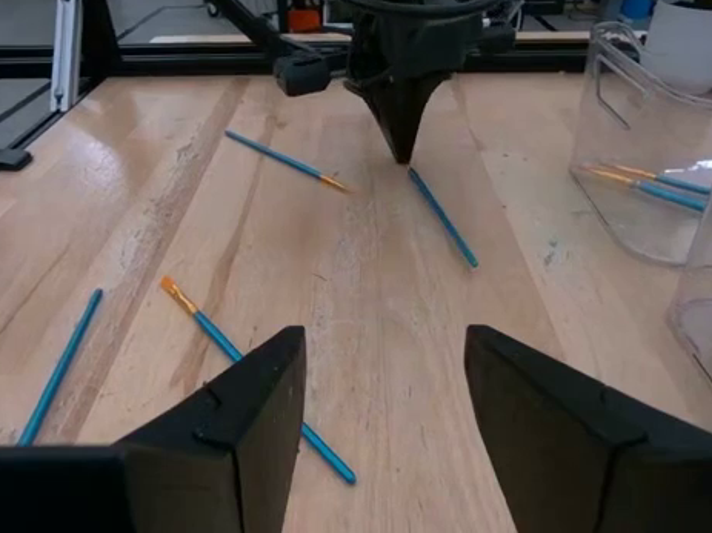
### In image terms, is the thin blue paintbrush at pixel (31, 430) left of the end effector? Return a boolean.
True

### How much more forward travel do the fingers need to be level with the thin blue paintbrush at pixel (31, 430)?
88 millimetres.

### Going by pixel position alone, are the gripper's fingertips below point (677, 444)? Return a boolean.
False.

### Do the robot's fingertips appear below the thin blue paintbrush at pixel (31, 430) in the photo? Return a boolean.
False.

